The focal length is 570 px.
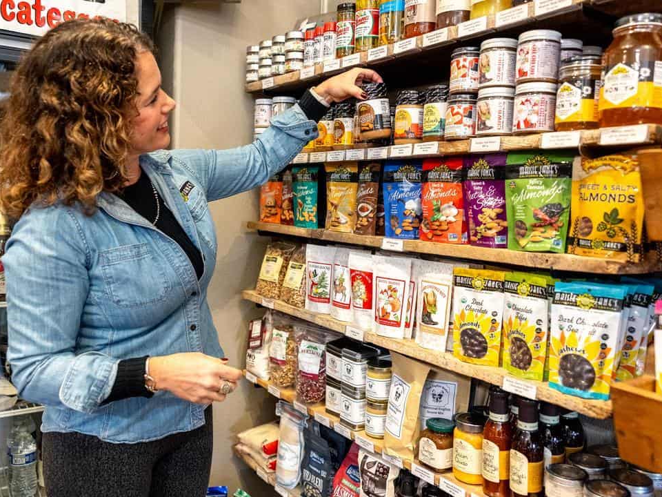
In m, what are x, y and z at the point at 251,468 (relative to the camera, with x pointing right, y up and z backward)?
(-0.44, -1.21, -3.13)

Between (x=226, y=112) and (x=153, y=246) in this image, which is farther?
(x=226, y=112)

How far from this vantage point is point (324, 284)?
97.5 inches

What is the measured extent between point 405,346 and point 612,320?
745 mm

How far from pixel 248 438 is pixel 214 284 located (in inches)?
32.3

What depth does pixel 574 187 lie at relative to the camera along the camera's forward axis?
5.29 feet

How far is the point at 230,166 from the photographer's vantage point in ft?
6.72

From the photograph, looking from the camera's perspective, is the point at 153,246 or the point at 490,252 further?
the point at 490,252

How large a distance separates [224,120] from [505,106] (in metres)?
1.56

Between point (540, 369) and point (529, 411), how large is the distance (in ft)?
0.50

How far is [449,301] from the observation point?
1969 mm

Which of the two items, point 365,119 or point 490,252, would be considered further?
point 365,119

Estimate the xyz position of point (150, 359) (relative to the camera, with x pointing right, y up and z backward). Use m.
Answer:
(-0.44, -0.27, -1.37)

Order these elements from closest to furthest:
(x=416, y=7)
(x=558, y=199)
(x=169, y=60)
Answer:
(x=558, y=199) → (x=416, y=7) → (x=169, y=60)

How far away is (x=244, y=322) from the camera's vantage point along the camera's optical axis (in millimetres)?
3039

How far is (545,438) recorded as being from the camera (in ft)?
5.78

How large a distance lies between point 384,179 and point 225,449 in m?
1.73

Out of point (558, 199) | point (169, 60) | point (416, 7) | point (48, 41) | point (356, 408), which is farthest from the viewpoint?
point (169, 60)

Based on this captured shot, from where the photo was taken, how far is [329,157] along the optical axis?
94.1 inches

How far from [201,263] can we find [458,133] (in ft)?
2.98

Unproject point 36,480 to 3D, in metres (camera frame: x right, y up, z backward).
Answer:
(-1.36, -1.07, -2.61)

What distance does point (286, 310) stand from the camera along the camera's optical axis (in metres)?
2.64

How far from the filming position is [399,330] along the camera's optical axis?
213cm
